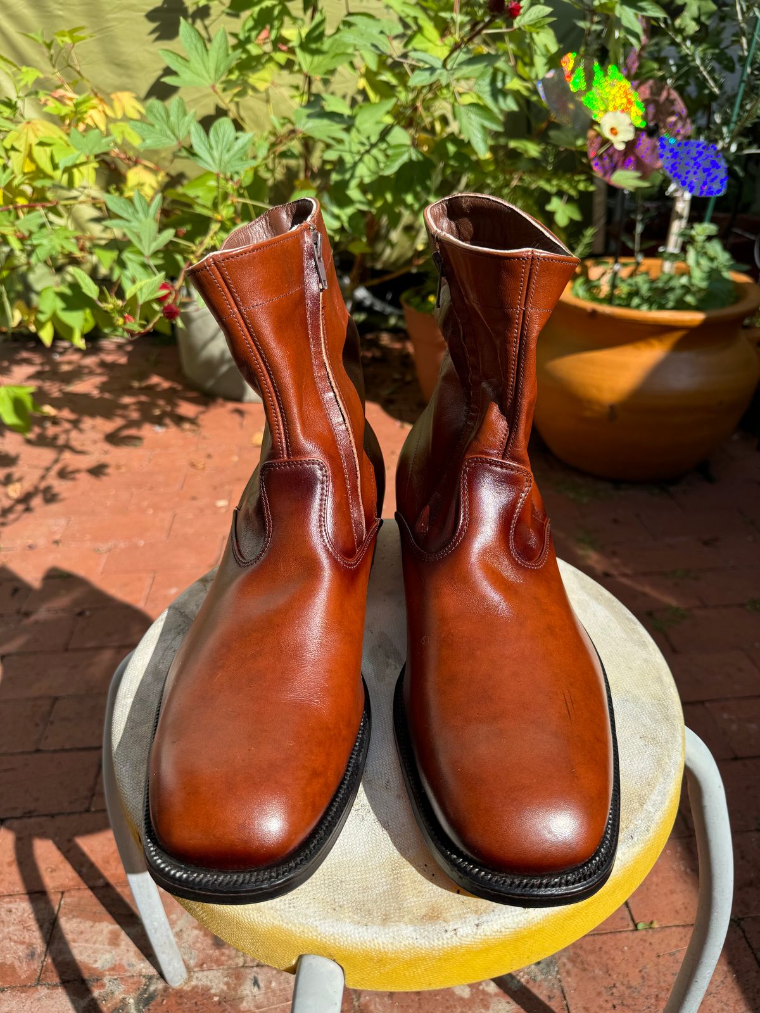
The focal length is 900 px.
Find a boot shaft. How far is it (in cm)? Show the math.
Position in the image: (297, 354)
Opposite edges: (254, 223), (354, 551)
Size in pixels = √((354 − 254)² + (551 − 223)²) = 343 px
Actual size ≈ 18.9 cm
Depth = focal length × actual size / size in pixels = 900 × 18.9 / 343 = 49.6 cm
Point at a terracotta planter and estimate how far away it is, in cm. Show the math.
Position in the image: (425, 347)
Opposite edges: (403, 299), (429, 400)
Size in pixels = √((429 − 403)² + (400 − 299)²) = 104 px
Actual size ≈ 15.3 cm
Depth = focal length × actual size / size in pixels = 900 × 15.3 / 104 = 132.4 cm
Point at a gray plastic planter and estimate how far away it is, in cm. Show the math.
Position in the image: (209, 357)
Opposite edges: (182, 309), (234, 400)
Size in pixels = √((234 − 182)² + (400 − 309)²) = 105 px
Actual size ≈ 16.9 cm
Depth = focal length × actual size / size in pixels = 900 × 16.9 / 105 = 144.9 cm
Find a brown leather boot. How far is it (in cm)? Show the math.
Position in the image: (496, 594)
Opposite edges: (470, 194), (516, 903)
Size in pixels = √((516 − 470)² + (903 − 194)²) = 710 px
Actual size ≈ 36.6 cm
Depth = focal length × actual size / size in pixels = 900 × 36.6 / 710 = 46.4 cm
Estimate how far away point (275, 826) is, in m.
0.40
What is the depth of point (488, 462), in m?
0.49
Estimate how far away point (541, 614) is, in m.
0.48
